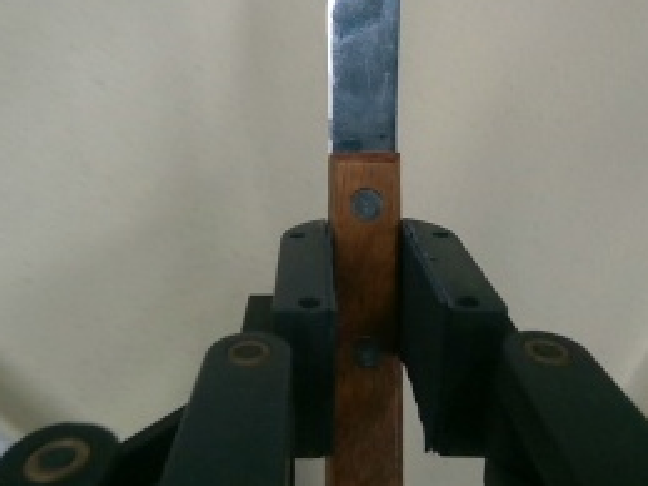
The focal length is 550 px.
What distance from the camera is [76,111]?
5.49 inches

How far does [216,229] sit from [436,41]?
0.091 m

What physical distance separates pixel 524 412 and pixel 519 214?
121 mm

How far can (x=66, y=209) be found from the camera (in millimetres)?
137

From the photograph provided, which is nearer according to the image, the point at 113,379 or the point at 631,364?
the point at 113,379

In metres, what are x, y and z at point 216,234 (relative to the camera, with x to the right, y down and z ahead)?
(-0.029, -0.002, 0.147)

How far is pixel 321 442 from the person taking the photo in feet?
0.254

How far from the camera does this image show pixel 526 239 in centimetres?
17.3

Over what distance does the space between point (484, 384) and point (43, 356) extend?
108 mm

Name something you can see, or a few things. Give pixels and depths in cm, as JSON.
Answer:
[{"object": "blade", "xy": [361, 41], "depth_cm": 9.2}, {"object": "handle", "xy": [366, 354], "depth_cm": 9.5}]

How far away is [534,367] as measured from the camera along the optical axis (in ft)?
0.218

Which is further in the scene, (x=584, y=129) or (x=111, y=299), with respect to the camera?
(x=584, y=129)

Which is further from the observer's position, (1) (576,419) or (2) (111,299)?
(2) (111,299)

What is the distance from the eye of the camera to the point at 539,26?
180mm

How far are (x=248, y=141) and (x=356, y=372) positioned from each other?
80 millimetres

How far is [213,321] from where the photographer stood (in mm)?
145

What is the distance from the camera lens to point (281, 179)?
6.02 inches

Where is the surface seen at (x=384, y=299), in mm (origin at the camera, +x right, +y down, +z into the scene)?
(10, 10, 94)
